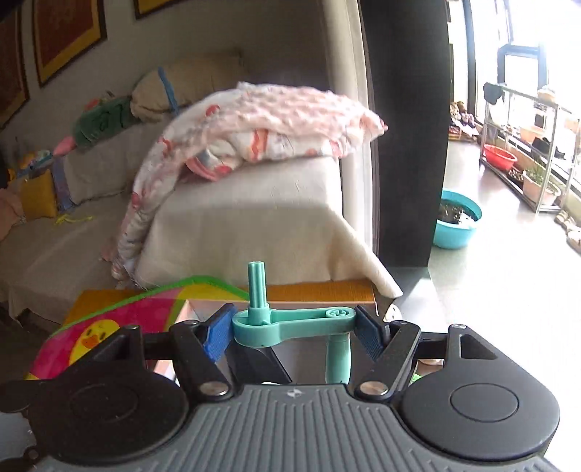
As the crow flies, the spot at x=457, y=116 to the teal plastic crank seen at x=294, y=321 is 323.0 cm.
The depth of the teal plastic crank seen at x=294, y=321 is 11.6 cm.
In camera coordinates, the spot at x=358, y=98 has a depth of 52.8 cm.
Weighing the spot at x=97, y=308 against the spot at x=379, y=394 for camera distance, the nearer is the spot at x=379, y=394.
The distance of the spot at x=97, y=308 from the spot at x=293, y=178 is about 38.8 cm.
